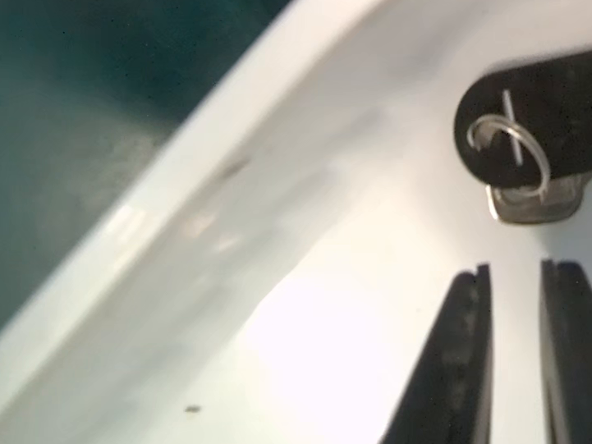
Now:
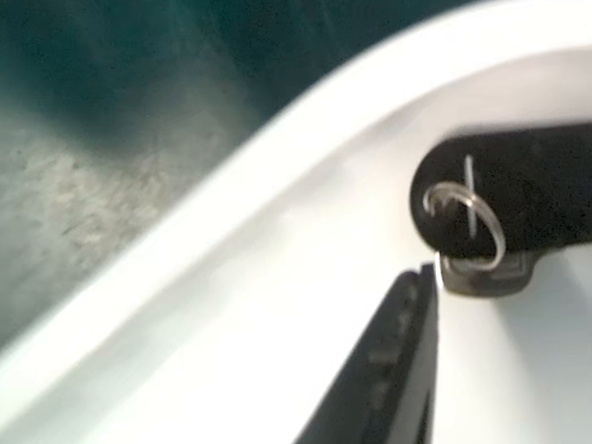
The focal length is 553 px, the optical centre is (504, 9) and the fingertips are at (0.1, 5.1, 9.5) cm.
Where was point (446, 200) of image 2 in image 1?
[489, 133]
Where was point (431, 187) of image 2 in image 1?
[473, 122]
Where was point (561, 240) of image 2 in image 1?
out of view
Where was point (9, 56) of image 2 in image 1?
[86, 52]
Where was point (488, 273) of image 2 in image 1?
[540, 199]
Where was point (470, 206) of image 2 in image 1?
[513, 135]
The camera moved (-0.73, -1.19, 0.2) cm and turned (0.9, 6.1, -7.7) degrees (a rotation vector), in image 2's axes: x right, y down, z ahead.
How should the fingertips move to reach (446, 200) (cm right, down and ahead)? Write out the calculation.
Same point in image 1: (489, 133)
Lens distortion: small
Without the rotation = (489, 133) rotated by (-0.9, -6.1, 7.7) degrees = (412, 136)
Parallax in y = 136 - 200 = -64 px
Pixels from centre = 136 - 9 = 127 px
Depth = (focal length * move down - pixels from centre * move ahead) / parallax = (553 * (-1.19) - 127 * 0.2) / (-64) = (-658.07 - 25.4) / (-64) = -683.47 / (-64) = 10.7 cm
Right of the camera: about -1.1 cm
Down from the camera: about 3.5 cm
Offset = (right, down, depth) - fingertips = (-1.1, 3.5, 10.7) - (0.1, 5.1, 9.5) = (-1.2, -1.6, 1.2) cm
Between the fingers? no
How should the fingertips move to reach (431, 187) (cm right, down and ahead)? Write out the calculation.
Same point in image 1: (473, 122)
Lens distortion: small
Without the rotation = (473, 122) rotated by (-0.9, -6.1, 7.7) degrees = (398, 123)
Parallax in y = 123 - 187 = -64 px
Pixels from centre = 123 - 9 = 114 px
Depth = (focal length * move down - pixels from centre * move ahead) / parallax = (553 * (-1.19) - 114 * 0.2) / (-64) = (-658.07 - 22.8) / (-64) = -680.87 / (-64) = 10.6 cm
Right of the camera: about -1.4 cm
Down from the camera: about 3.2 cm
Offset = (right, down, depth) - fingertips = (-1.4, 3.2, 10.6) - (0.1, 5.1, 9.5) = (-1.5, -1.9, 1.1) cm
Between the fingers? no
